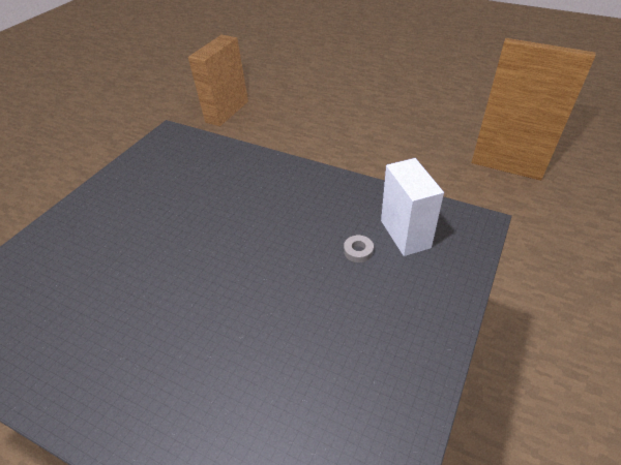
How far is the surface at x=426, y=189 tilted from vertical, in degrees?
90
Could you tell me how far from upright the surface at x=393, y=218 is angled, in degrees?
0
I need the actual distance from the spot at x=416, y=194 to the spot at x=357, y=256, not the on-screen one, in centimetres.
19.0
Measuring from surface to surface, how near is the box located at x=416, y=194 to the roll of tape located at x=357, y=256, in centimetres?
5.6
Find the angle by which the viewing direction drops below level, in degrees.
46
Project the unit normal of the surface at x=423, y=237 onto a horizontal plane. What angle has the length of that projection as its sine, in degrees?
90
